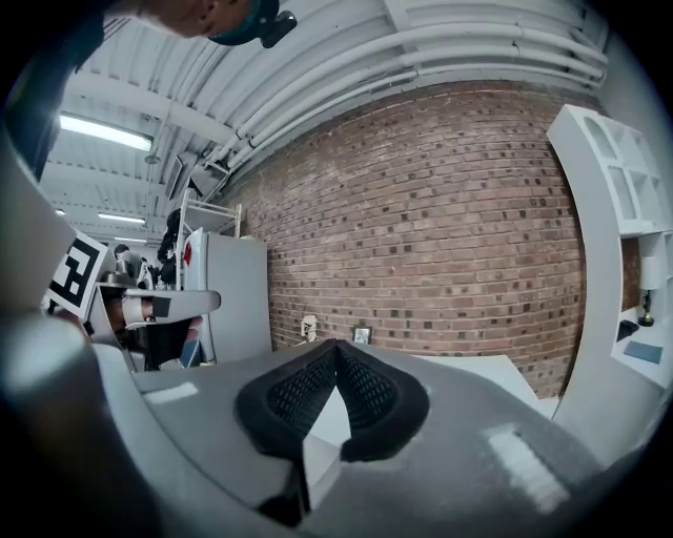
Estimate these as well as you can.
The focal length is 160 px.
Prompt: Need depth of the surface at x=347, y=248 from the camera. [cm] Roughly is fine. Don't use digits.
Response: ninety-four centimetres

Prompt: the depth at the surface at x=369, y=167, in cm? Roughly is fine. Don't use digits.
Response: eighty-nine centimetres

Prompt: Estimate the distance between the camera and the surface at x=229, y=181. [cm] Roughly is fine. Don't use digits.
Response: one hundred eighty-two centimetres

Prompt: Which of these is closer to the viewer: the surface at x=228, y=353 or the surface at x=431, y=278?
Response: the surface at x=431, y=278

Prompt: What depth does the camera see the surface at x=380, y=292 at, in cm? Roughly is fine. Don't use digits.
Response: eighty-four centimetres

Prompt: Along the viewing direction, how far away is the surface at x=273, y=161, in cm? Roughly is fine. Don't use digits.
Response: one hundred thirty-six centimetres

